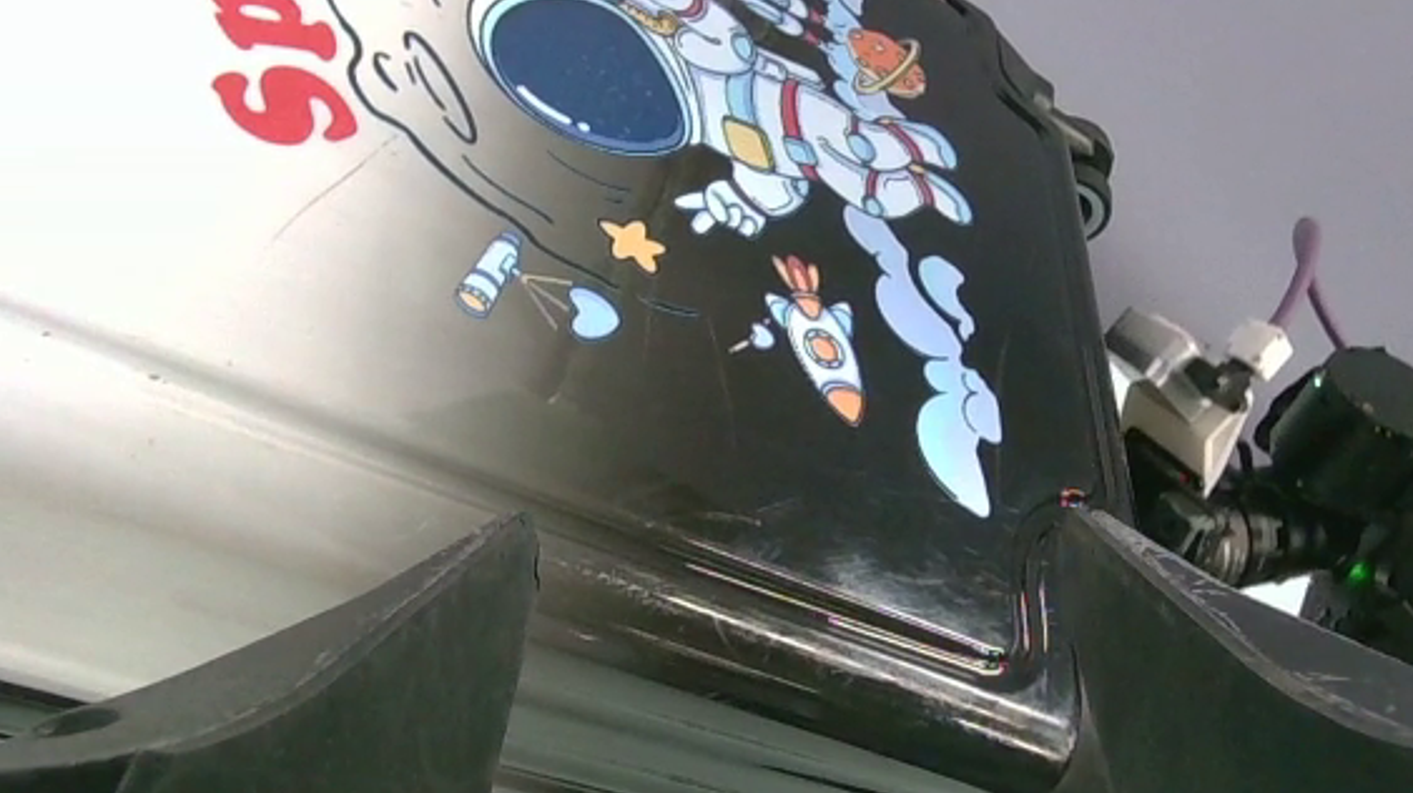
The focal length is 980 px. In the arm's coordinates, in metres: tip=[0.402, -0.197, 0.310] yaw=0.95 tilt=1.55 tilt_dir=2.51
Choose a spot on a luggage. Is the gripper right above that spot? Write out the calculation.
Luggage: pixel (478, 159)
Going straight down, the gripper lands at: (582, 748)
Offset right in the picture ≈ -0.062 m
Offset up in the picture ≈ 0.130 m
Picture right, in the arm's axes = (cos(yaw), sin(yaw)) = (cos(0.95), sin(0.95)) = (0.582, 0.813)
Picture up, in the arm's axes = (-sin(yaw), cos(yaw)) = (-0.813, 0.582)
Move = offset right * picture right + offset up * picture up = -0.062 * (0.582, 0.813) + 0.130 * (-0.813, 0.582) = (-0.142, 0.025) m
New position = tip + move = (0.402, -0.197) + (-0.142, 0.025) = (0.260, -0.172) m
Length of the move = sqrt((-0.142)^2 + 0.025^2) = 0.144 m
Lined up (within 0.02 m)? 0.144 >= 0.02, so no
